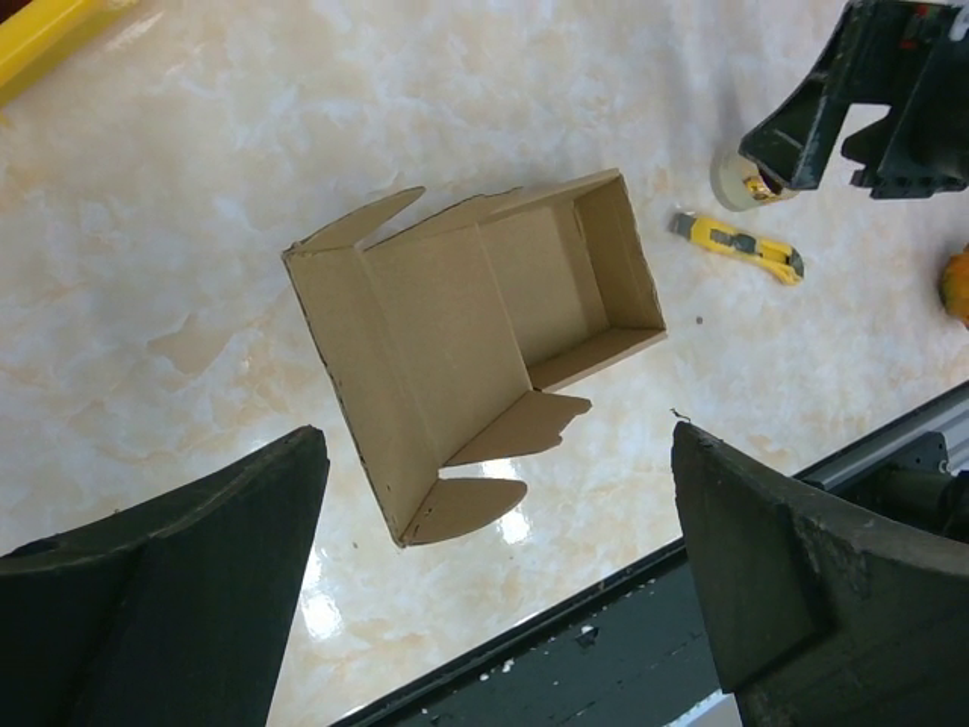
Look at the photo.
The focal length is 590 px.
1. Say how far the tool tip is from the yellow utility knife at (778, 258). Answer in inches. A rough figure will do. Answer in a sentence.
The gap from the gripper tips to the yellow utility knife at (778, 258) is around 17 in.
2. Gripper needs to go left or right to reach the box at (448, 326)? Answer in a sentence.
In this image, the box at (448, 326) sits on the gripper's left.
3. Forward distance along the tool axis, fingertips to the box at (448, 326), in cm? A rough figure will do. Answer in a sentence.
The gripper's remaining advance to be level with the box at (448, 326) is 12 cm.
